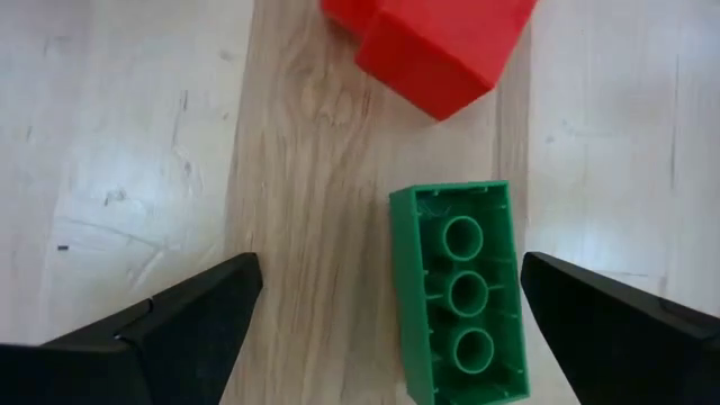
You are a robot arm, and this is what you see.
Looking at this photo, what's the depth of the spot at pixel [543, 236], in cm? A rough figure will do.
14 cm
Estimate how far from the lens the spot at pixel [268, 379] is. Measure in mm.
108 mm
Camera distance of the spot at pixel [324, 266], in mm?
115 mm
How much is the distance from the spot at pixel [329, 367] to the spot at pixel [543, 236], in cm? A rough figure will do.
9 cm
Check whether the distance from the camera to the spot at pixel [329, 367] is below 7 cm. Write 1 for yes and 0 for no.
0
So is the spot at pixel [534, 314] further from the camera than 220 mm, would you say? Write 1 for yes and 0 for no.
0
